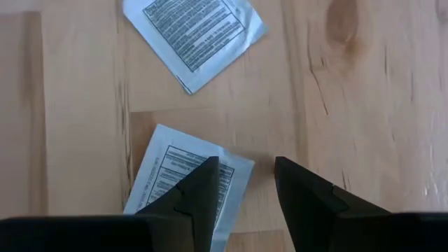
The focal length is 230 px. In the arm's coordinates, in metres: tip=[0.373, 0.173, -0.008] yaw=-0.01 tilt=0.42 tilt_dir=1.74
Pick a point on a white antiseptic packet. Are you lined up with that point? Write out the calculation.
White antiseptic packet: pixel (199, 32)
Where the gripper would land: (249, 164)
Error right in the image: about -0.025 m
Error up in the image: about 0.065 m
Image right, in the arm's axes = (cos(yaw), sin(yaw)) = (cos(-0.01), sin(-0.01)) = (1.000, -0.010)
Image up, in the arm's axes = (-sin(yaw), cos(yaw)) = (0.010, 1.000)
Move = error right * image right + error up * image up = -0.025 * (1.000, -0.010) + 0.065 * (0.010, 1.000) = (-0.024, 0.065) m
Goal = tip + move = (0.373, 0.173) + (-0.024, 0.065) = (0.349, 0.238) m
Length of the move = sqrt((-0.024)^2 + 0.065^2) = 0.069 m
Lined up (within 0.02 m)? 0.069 >= 0.02, so no
